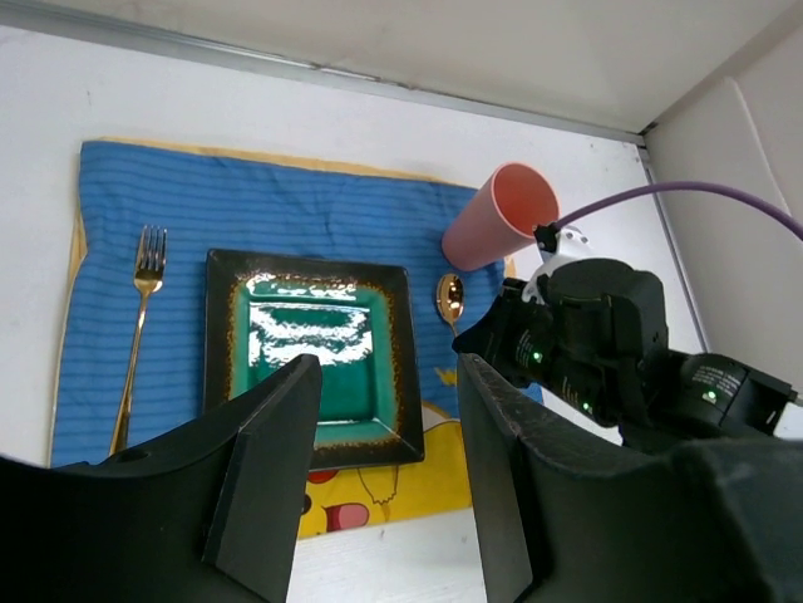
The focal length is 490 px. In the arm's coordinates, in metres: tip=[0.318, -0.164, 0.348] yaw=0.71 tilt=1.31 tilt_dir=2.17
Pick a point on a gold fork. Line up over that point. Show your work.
Gold fork: pixel (141, 314)
Where the gripper would land: (243, 462)
Error right in the picture: about -0.103 m
Error up in the picture: about 0.118 m
Picture right, in the arm's axes = (cos(yaw), sin(yaw)) = (cos(0.71), sin(0.71)) = (0.758, 0.652)
Picture up, in the arm's axes = (-sin(yaw), cos(yaw)) = (-0.652, 0.758)
Move = error right * picture right + error up * picture up = -0.103 * (0.758, 0.652) + 0.118 * (-0.652, 0.758) = (-0.155, 0.022) m
Target = tip + move = (0.318, -0.164) + (-0.155, 0.022) = (0.163, -0.142) m
Length of the move = sqrt((-0.155)^2 + 0.022^2) = 0.157 m
Lined up before the move (within 0.02 m)? 0.157 >= 0.02, so no
